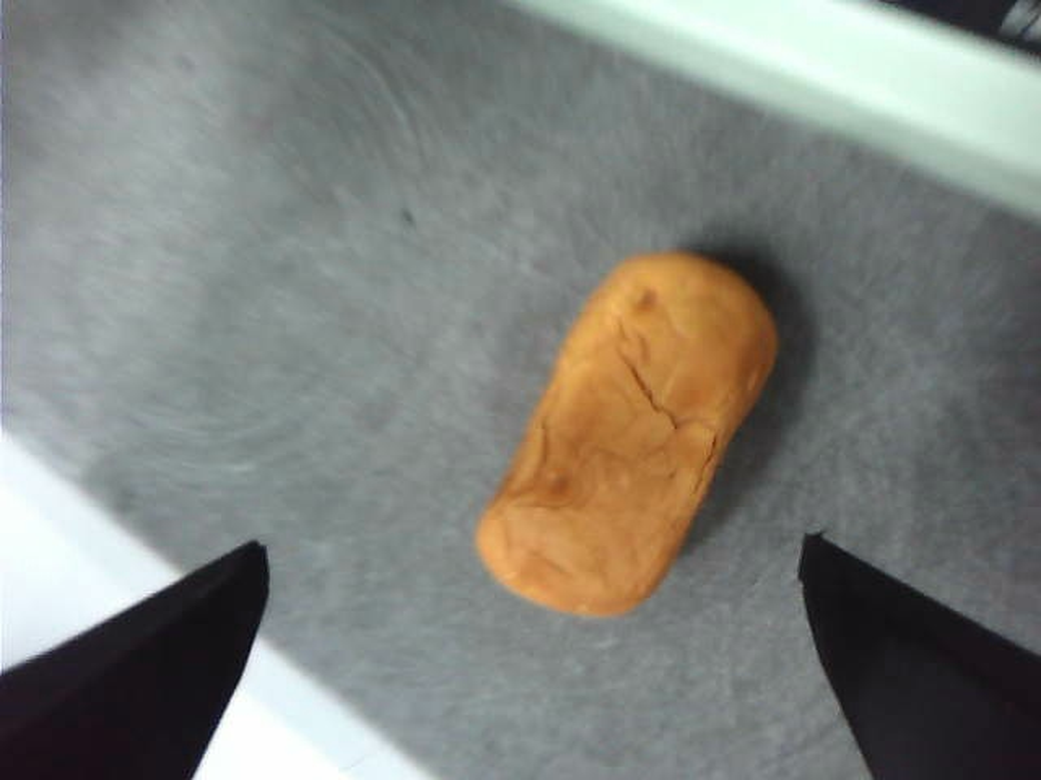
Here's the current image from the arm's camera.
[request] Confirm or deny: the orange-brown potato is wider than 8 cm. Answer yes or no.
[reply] No.
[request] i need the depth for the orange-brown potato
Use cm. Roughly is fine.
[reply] About 16 cm.
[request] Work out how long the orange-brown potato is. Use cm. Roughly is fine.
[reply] About 9 cm.
